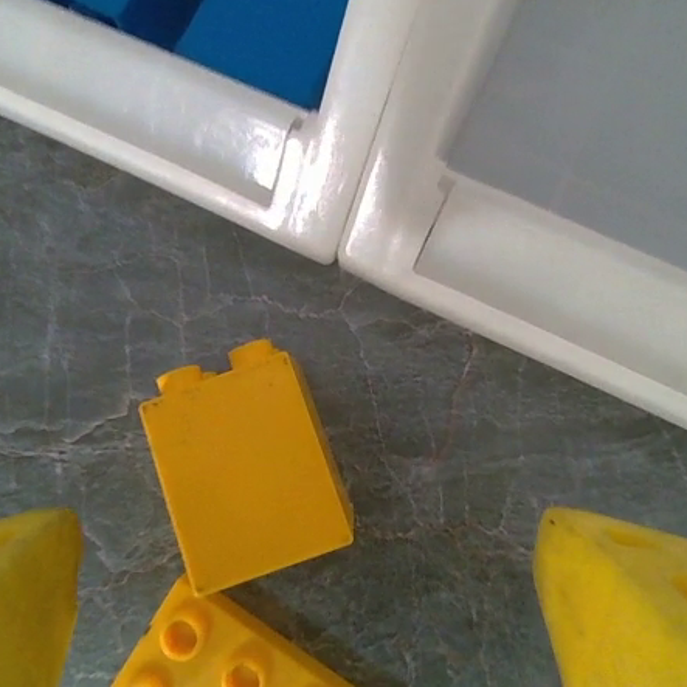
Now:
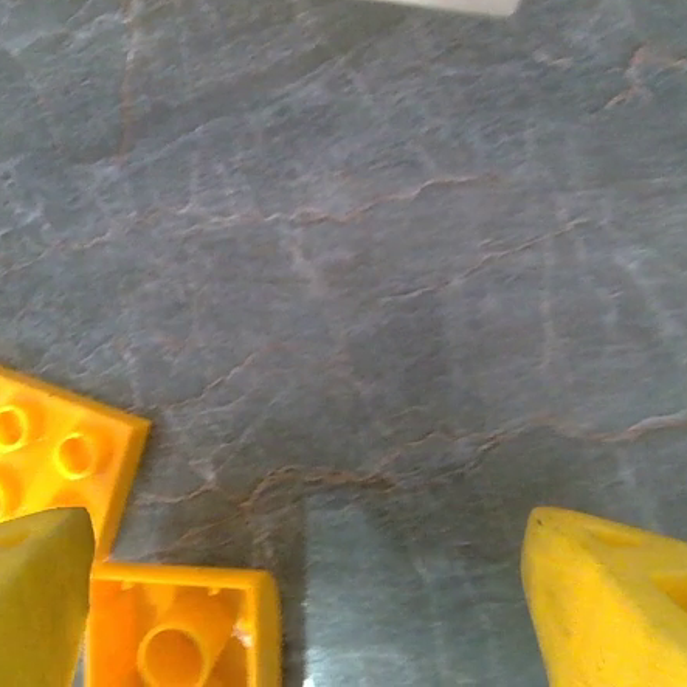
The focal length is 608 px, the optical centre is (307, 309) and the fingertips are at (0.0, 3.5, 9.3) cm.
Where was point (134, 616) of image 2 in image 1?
out of view
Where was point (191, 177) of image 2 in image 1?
[505, 502]
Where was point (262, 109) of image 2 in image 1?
[585, 459]
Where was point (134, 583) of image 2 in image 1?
out of view
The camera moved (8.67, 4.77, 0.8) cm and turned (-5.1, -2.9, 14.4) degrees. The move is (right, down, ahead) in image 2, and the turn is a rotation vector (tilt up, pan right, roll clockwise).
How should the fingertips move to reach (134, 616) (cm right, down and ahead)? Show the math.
In image 1: out of view, so can't triangulate
Depth by eye ~ 11.0 cm
Right of the camera = (x - centre x) * depth / focal length = (134 - 307) * 11.0 / 608 = -3.1 cm
Down from the camera = (y - centre y) * depth / focal length = (616 - 309) * 11.0 / 608 = 5.6 cm
From the fingertips = (right, down, depth) - fingertips = (-3.1, 5.6, 11.0) - (0.0, 3.5, 9.3) = (-3.1, 2.1, 1.7) cm
Between the fingers? no
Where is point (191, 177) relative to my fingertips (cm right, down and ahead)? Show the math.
In image 1: (505, 502)
Lens distortion: small
Corrected for the turn = (505, 502) rotated by (5.1, 2.9, -14.4) degrees = (570, 389)
Shift in x = 570 - 191 = 379 px
Pixels from centre = 570 - 307 = 263 px
Depth = (focal length * move right - pixels from centre * move ahead) / shift = (608 * 8.67 - 263 * 0.8) / 379 = (5271.36 - 210.4) / 379 = 5060.96 / 379 = 13.4 cm
Right of the camera = (x - centre x) * depth / focal length = (191 - 307) * 13.4 / 608 = -2.6 cm
Down from the camera = (y - centre y) * depth / focal length = (177 - 309) * 13.4 / 608 = -2.9 cm
From the fingertips = (right, down, depth) - fingertips = (-2.6, -2.9, 13.4) - (0.0, 3.5, 9.3) = (-2.6, -6.4, 4.1) cm
Between the fingers? no
